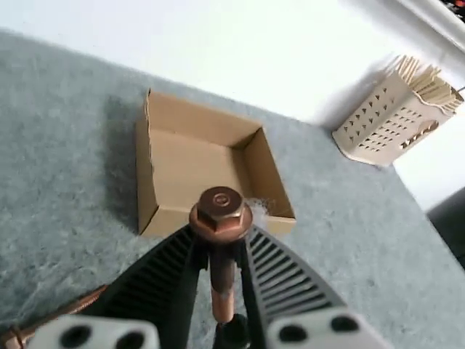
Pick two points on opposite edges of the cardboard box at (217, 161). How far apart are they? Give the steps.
Real size ≈ 16.1 cm
Edges: (136, 164), (273, 160)
Size in the image = √((273 - 136)² + (164 - 160)²) = 137 px
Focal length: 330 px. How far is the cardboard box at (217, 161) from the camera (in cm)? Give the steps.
Distance = focal length × real size / size in the image = 330 × 16.1 / 137 = 38.8 cm
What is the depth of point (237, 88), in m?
0.52
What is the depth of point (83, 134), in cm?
33.3
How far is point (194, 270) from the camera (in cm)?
10.7
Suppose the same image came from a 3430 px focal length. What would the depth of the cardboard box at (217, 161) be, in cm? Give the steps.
Distance = focal length × real size / size in the image = 3430 × 16.1 / 137 = 403.1 cm
